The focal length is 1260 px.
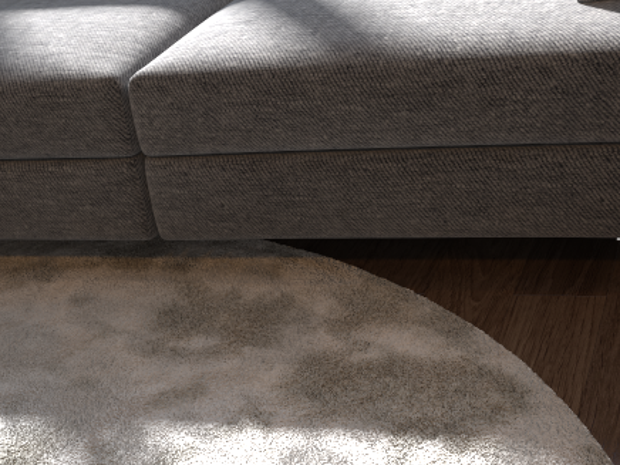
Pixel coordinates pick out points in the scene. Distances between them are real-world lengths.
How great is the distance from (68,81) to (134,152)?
163mm

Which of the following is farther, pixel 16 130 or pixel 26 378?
pixel 16 130

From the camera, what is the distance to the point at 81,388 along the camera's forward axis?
194cm

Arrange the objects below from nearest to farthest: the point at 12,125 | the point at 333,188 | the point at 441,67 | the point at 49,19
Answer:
the point at 441,67 → the point at 333,188 → the point at 12,125 → the point at 49,19

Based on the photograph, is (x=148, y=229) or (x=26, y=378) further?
(x=148, y=229)

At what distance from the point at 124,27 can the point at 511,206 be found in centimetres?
82

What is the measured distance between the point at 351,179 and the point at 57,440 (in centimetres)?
62

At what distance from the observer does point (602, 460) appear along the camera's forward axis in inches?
61.9

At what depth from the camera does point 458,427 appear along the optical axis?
1.69 metres

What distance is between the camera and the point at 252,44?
6.88 feet

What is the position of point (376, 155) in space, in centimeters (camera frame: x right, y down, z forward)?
(11, -12, 202)

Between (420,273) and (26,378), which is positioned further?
(420,273)

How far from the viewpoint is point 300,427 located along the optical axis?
1.74 meters

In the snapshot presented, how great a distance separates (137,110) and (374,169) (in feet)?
1.38

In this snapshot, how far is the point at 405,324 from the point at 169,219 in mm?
476

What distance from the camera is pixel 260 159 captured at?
2.09 meters

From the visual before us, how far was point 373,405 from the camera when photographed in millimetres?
1770

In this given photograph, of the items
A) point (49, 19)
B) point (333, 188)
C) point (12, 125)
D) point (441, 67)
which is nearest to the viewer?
point (441, 67)

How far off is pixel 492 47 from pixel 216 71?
456mm

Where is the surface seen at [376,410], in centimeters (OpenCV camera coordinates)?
(9, 25, 176)

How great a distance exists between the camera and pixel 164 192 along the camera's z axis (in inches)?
85.4

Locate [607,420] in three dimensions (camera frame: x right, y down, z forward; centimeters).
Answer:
(40, 25, 167)

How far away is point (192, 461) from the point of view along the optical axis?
1.70 metres
